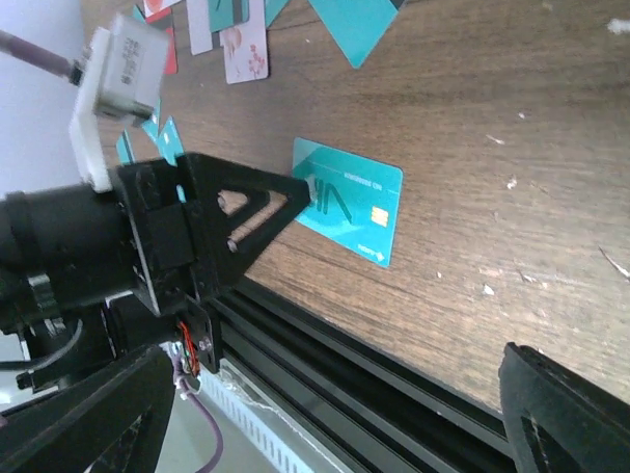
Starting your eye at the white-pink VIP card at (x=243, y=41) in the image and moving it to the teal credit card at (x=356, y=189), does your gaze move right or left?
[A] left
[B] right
[B]
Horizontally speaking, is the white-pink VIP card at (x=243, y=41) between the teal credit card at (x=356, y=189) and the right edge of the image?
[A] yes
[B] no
[B]
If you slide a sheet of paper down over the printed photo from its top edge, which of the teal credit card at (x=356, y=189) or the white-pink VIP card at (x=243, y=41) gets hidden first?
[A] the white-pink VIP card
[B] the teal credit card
[A]
